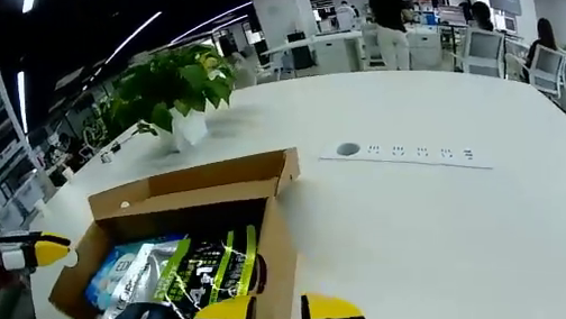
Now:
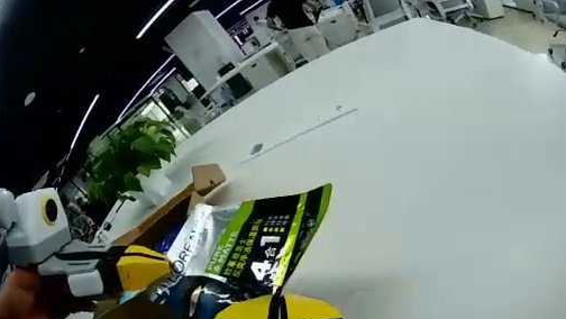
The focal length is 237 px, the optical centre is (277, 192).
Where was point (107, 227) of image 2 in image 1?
[114, 148]
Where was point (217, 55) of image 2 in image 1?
[292, 20]
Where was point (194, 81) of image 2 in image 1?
[259, 35]
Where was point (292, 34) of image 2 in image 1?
[380, 31]
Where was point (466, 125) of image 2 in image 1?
out of view
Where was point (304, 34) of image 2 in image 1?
[392, 37]
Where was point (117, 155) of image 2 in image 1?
[158, 75]
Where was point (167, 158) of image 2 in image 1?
[215, 103]
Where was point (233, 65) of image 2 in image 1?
[304, 36]
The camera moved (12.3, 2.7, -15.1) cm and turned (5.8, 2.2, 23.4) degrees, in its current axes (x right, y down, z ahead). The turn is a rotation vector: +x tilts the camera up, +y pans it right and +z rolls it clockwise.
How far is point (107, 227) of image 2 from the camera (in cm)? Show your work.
Match in image 1: (114, 148)
Lens distortion: too large to triangulate
Depth by eye ~ 115.0 cm
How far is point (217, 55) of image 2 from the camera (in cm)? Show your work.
Match in image 1: (292, 20)
Lens distortion: too large to triangulate
Depth by eye ~ 468.3 cm
